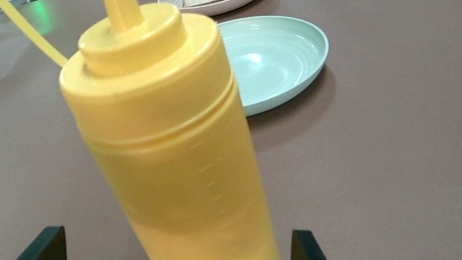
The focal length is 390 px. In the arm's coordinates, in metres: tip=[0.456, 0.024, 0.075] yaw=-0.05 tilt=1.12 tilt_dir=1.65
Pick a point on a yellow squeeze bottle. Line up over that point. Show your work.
Yellow squeeze bottle: pixel (175, 157)
Where the gripper would land: (182, 238)
Offset right in the picture ≈ 0.014 m
Offset up in the picture ≈ -0.009 m (as if seen from straight overhead; perspective puts the point's pixel above the landing spot)
Picture right, in the arm's axes = (cos(yaw), sin(yaw)) = (cos(-0.05), sin(-0.05)) = (0.999, -0.050)
Picture up, in the arm's axes = (-sin(yaw), cos(yaw)) = (0.050, 0.999)
Move = offset right · picture right + offset up · picture up = 0.014 · (0.999, -0.050) + (-0.009) · (0.050, 0.999) = (0.014, -0.010) m
Goal = tip + move = (0.456, 0.024) + (0.014, -0.010) = (0.470, 0.014) m
Length of the move = √(0.014² + (-0.010)²) = 0.017 m
Lined up before moving (within 0.02 m)? 0.017 < 0.02, so yes
